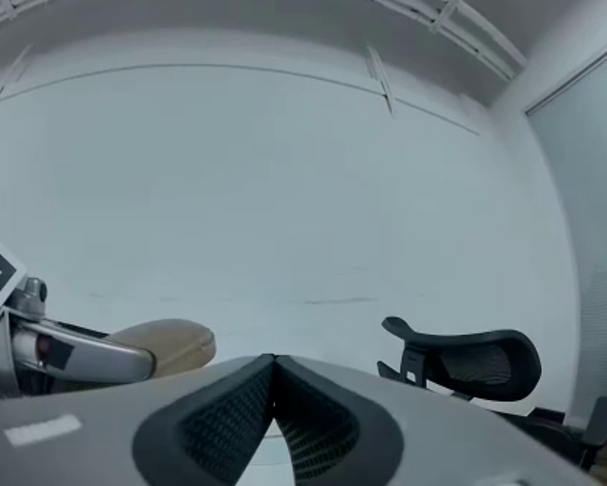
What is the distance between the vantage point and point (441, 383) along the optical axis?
1.178 feet

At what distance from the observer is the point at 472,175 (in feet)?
3.665

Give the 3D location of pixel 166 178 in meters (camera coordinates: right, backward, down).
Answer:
(-0.469, -0.664, -0.232)

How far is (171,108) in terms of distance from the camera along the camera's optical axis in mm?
724

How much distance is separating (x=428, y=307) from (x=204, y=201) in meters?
0.935

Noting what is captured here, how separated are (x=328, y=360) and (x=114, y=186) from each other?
952 millimetres

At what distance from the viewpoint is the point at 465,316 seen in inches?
34.09

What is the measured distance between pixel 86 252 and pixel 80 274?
3.01 inches

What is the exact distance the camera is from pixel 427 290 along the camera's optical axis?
0.837 metres

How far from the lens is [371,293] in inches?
30.26

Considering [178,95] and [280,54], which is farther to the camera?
[280,54]

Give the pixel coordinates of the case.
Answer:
(166,348)

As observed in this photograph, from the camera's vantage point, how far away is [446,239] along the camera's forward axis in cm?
92.9

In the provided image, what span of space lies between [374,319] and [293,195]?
525 millimetres

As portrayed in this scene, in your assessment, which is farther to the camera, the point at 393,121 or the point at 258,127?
the point at 393,121

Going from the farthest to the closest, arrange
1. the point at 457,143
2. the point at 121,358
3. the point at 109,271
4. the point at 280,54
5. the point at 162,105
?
the point at 457,143 > the point at 280,54 > the point at 162,105 > the point at 109,271 > the point at 121,358

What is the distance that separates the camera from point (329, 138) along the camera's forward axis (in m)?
0.883

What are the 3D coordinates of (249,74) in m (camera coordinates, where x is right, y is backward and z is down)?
(-0.228, -0.862, -0.782)
